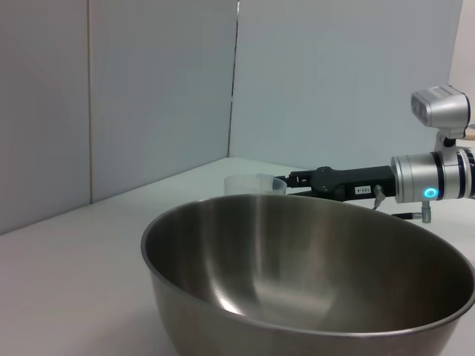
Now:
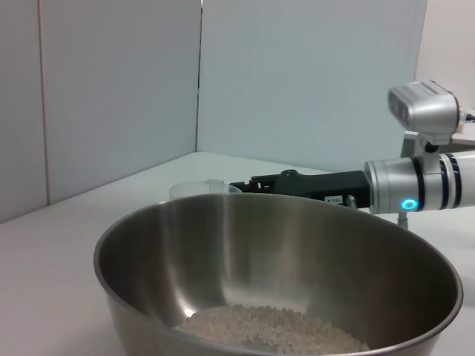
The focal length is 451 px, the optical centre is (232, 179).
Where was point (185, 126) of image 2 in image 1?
[219, 132]
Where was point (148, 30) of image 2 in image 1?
[187, 40]
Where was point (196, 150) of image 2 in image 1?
[228, 155]
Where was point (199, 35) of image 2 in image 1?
[234, 45]
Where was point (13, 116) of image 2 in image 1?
[65, 121]
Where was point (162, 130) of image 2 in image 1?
[197, 136]
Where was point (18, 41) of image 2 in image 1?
[71, 52]
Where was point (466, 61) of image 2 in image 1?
out of view
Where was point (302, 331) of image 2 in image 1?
[327, 324]
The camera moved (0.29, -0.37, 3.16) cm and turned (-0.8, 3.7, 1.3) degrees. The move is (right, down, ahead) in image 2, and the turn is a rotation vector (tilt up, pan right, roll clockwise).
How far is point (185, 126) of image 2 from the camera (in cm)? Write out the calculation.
Match in image 1: (219, 132)
Lens distortion: small
Corrected for the turn = (219, 132) rotated by (0.8, -3.7, -1.3) degrees = (189, 126)
Parallax in x = 189 - 185 = 4 px, too small to triangulate
Depth by eye ≈ 87.0 cm
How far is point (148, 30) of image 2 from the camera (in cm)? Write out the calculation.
Match in image 1: (187, 40)
Lens distortion: small
Corrected for the turn = (187, 40) rotated by (0.8, -3.7, -1.3) degrees = (154, 33)
Parallax in x = 154 - 148 = 6 px, too small to triangulate
Depth by eye ≈ 70.5 cm
